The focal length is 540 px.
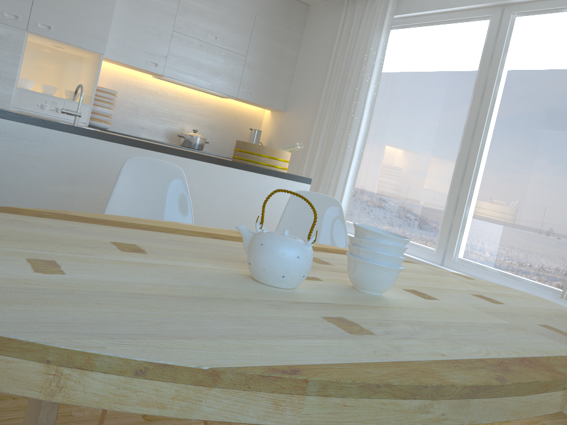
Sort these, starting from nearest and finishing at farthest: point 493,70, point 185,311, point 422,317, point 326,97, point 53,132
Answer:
point 185,311, point 422,317, point 53,132, point 493,70, point 326,97

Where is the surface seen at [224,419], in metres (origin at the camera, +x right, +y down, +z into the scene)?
(-0.07, 0.26, 0.69)

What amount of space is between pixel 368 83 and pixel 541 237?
1983mm

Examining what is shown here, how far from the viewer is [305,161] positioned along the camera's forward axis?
517 cm

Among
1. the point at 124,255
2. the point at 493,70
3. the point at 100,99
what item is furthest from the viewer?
the point at 100,99

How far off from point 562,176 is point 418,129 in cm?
124

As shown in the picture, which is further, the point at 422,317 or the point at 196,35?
the point at 196,35

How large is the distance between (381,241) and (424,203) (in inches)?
118

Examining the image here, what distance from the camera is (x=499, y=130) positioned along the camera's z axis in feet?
12.3

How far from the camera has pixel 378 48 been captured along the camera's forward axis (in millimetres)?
4591

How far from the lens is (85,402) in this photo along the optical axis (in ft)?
2.14

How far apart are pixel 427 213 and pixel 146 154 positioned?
7.40ft

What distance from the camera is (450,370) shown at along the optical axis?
90cm

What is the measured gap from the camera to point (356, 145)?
4.64 meters

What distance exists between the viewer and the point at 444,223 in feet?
13.1

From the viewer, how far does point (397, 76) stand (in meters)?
4.59

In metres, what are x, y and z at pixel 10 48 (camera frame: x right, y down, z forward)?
(-2.04, -1.22, 3.97)

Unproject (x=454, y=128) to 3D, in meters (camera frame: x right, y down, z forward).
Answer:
(1.28, -0.63, 4.06)

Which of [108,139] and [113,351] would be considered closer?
[113,351]

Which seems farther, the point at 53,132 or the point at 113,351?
the point at 53,132

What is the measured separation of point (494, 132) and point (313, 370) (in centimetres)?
344

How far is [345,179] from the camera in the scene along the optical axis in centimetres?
468

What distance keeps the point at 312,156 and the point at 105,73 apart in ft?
6.81
